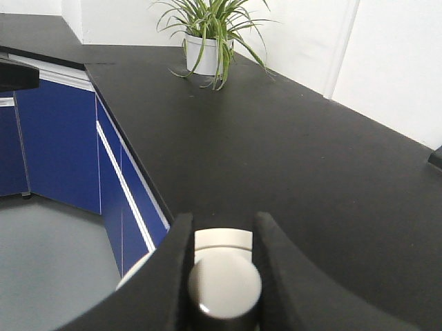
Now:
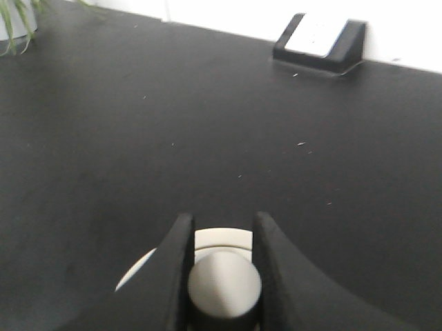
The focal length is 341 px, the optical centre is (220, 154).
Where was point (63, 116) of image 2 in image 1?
[264, 151]
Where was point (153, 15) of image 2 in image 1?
[315, 90]
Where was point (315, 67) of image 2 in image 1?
out of view
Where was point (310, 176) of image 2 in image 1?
out of view
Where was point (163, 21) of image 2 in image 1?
[324, 97]
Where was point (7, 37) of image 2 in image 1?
[203, 73]
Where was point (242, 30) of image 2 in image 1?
[397, 128]
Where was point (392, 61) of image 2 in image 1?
out of view
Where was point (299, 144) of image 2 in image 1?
out of view
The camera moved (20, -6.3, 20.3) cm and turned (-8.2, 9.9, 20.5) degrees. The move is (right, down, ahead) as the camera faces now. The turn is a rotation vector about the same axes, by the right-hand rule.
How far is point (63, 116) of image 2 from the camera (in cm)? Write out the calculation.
In image 1: (264, 151)
Lens distortion: small
Corrected for the turn = (264, 151) rotated by (8.2, -9.9, -20.5) degrees = (194, 98)
Shift in x = 194 − 63 = 131 px
Pixels from centre = 194 − 220 = -26 px
Depth = (focal length × move right − pixels from centre × move ahead) ÷ shift = (341 × 20 − (-26) × 20.3) ÷ 131 = (6820 − (-527.8)) ÷ 131 = 7347.8 ÷ 131 = 56.1 cm
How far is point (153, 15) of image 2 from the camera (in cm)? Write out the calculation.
In image 1: (315, 90)
Lens distortion: small
Corrected for the turn = (315, 90) rotated by (8.2, -9.9, -20.5) degrees = (220, 21)
Shift in x = 220 − 153 = 67 px
Pixels from centre = 220 − 220 = 0 px
Depth = (focal length × move right − pixels from centre × move ahead) ÷ shift = (341 × 20 − 0 × 20.3) ÷ 67 = (6820 − 0) ÷ 67 = 6820 ÷ 67 = 101.8 cm
